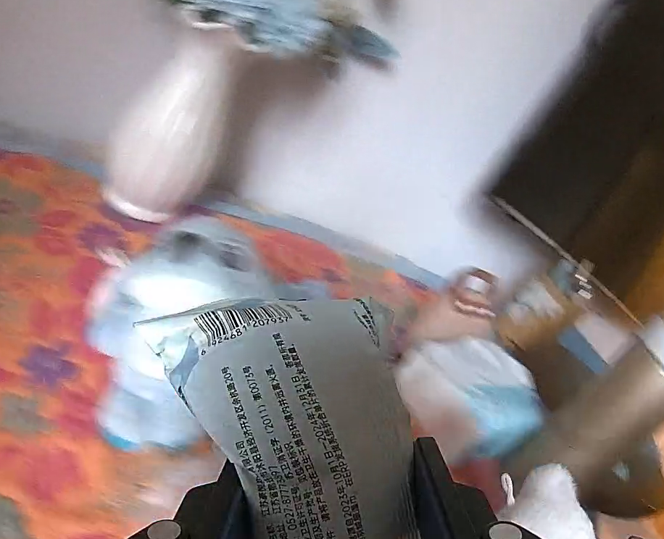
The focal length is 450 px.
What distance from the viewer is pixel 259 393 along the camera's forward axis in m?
0.100

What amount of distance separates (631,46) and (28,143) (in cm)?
67.1

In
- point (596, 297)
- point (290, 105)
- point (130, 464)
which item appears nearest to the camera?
point (130, 464)

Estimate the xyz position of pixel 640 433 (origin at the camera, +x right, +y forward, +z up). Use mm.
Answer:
(226, 251, -110)

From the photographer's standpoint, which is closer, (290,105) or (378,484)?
(378,484)

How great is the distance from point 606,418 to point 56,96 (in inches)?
21.89

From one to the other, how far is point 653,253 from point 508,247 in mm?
338

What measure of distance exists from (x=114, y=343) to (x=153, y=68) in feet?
1.006

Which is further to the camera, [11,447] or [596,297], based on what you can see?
[596,297]

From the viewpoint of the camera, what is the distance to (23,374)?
0.174 metres

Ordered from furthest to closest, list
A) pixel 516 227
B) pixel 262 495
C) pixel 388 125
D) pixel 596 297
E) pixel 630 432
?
pixel 596 297 → pixel 516 227 → pixel 388 125 → pixel 630 432 → pixel 262 495

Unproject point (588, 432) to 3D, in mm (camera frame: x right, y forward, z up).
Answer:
(192, 274, -114)

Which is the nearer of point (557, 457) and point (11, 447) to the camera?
point (11, 447)

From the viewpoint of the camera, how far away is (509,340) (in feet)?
2.078

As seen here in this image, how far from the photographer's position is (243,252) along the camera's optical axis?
21.4 cm

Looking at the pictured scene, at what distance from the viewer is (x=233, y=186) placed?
1.638 feet

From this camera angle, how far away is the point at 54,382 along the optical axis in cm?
18.2

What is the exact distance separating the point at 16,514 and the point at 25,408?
5.3 centimetres

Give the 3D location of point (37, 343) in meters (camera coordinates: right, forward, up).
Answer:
(-0.153, 0.193, -0.033)

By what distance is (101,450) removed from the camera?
0.170m

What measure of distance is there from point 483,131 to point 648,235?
1.350 feet

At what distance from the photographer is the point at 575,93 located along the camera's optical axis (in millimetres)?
444

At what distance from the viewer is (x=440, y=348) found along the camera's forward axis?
32.8 cm
